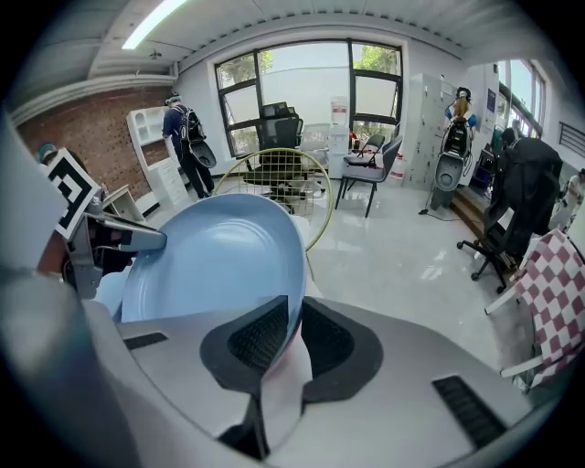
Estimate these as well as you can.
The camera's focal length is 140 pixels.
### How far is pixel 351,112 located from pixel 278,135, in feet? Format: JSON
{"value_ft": 5.5}

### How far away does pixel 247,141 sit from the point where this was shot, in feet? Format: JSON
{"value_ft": 8.7}

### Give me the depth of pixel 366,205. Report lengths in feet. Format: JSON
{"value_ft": 5.0}

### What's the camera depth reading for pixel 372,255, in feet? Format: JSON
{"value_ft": 3.2}

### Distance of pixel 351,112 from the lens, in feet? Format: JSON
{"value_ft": 6.3}

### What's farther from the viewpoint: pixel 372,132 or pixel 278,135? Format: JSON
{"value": "pixel 372,132"}

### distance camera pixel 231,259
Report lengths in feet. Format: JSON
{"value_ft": 0.5}

